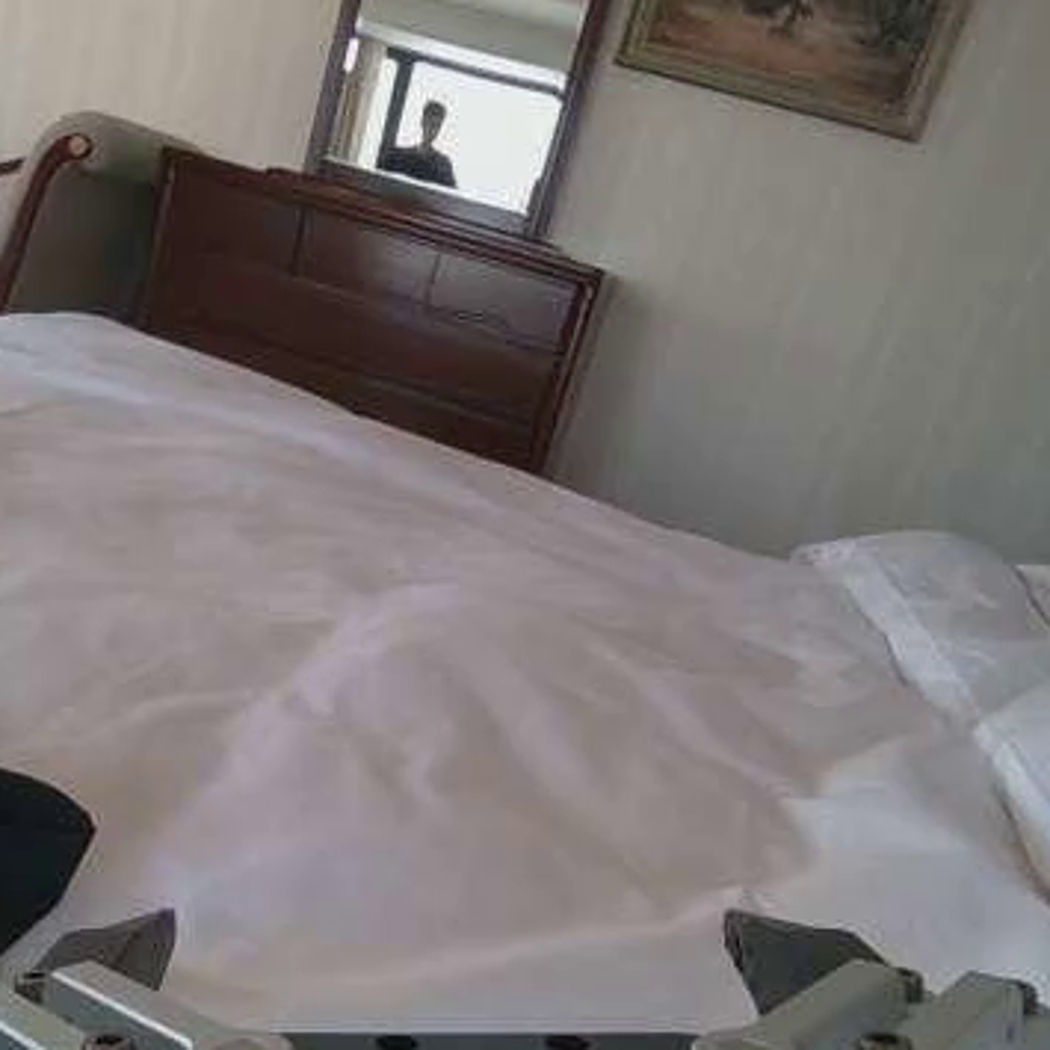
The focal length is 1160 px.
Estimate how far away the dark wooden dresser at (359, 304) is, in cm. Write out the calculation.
Actual size ≈ 113.4 cm
Endpoints: (153, 243), (576, 370)
Apparent size = √((576 − 153)² + (370 − 243)²) = 442 px
Distance from the camera = focal length × actual size ÷ apparent size = 1160 × 113.4 ÷ 442 = 297.6 cm
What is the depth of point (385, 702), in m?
0.618
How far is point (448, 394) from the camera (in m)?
2.906
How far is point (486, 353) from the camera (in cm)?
285.6
